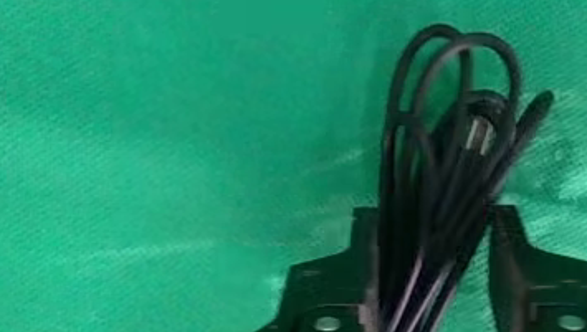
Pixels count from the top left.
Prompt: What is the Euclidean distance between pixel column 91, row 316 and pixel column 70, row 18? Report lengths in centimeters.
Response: approximately 6.7 cm

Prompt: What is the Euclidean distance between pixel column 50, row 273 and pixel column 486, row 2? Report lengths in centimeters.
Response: approximately 11.6 cm

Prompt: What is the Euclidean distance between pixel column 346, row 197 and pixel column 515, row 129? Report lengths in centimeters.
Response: approximately 4.2 cm

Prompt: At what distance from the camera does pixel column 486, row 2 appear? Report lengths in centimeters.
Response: approximately 15.9 cm

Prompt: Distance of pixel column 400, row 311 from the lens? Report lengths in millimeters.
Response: approximately 146 mm

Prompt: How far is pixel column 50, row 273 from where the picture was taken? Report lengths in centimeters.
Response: approximately 17.2 cm

